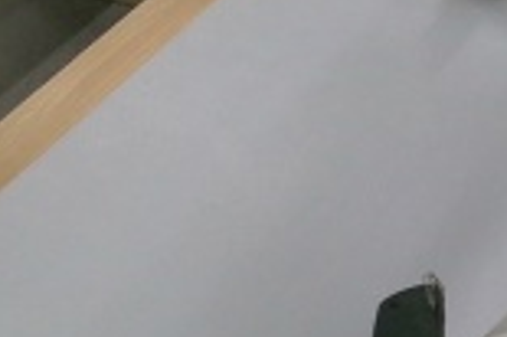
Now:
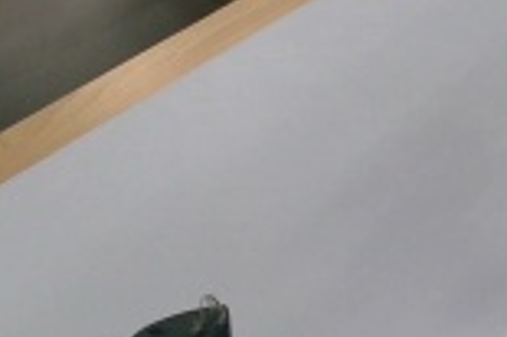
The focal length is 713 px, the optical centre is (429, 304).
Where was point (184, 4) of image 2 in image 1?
[51, 3]
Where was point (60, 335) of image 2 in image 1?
out of view
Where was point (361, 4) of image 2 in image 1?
[227, 35]
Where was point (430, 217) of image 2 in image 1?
[327, 267]
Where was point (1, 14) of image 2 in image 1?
out of view
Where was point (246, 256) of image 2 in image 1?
out of view
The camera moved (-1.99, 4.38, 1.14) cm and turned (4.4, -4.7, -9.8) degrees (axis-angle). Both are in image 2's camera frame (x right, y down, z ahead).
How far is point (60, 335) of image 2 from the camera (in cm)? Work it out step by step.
Match in image 1: out of view, so can't triangulate
Depth ≈ 31.3 cm
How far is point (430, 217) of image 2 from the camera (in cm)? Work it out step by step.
Match in image 1: (327, 267)
Lens distortion: small
With the camera's turn undone = (327, 267) rotated by (-4.4, 4.7, 9.8) degrees = (389, 310)
Parallax in y = 310 - 217 = 93 px
Pixels from centre = 310 - 304 = 6 px
Depth = (focal length · move down - pixels from centre · move ahead) / parallax = (713 · 4.38 - 6 · 1.14) / 93 = (3122.94 - 6.84) / 93 = 3116.1 / 93 = 33.5 cm
